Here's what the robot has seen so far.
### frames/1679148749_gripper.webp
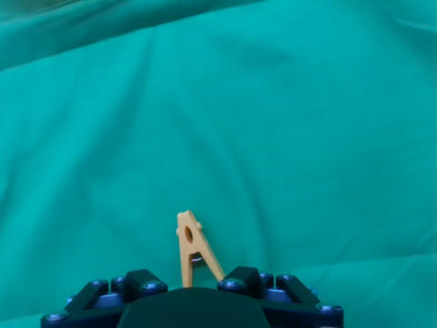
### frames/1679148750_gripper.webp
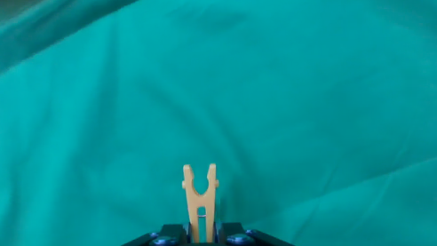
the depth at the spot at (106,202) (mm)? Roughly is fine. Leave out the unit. 301
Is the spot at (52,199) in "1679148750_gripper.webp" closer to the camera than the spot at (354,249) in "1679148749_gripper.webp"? nope
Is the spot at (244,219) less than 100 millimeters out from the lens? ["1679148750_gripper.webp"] nope
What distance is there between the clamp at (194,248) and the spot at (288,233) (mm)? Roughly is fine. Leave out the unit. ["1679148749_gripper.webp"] 62
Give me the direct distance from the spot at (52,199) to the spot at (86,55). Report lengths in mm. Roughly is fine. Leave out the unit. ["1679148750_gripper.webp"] 113
